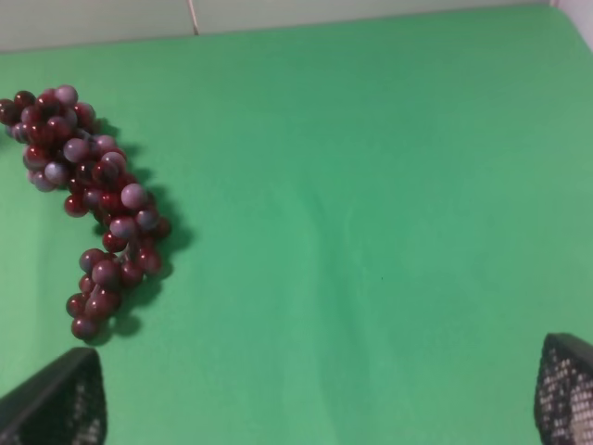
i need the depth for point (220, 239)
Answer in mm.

It's 466 millimeters away.

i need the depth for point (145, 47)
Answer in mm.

It's 654 millimeters away.

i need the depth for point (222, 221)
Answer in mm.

It's 479 millimeters away.

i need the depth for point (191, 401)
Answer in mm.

It's 379 millimeters away.

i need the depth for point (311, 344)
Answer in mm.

It's 401 millimeters away.

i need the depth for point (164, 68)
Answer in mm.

It's 627 millimeters away.

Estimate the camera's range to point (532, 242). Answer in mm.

Around 448 millimeters.

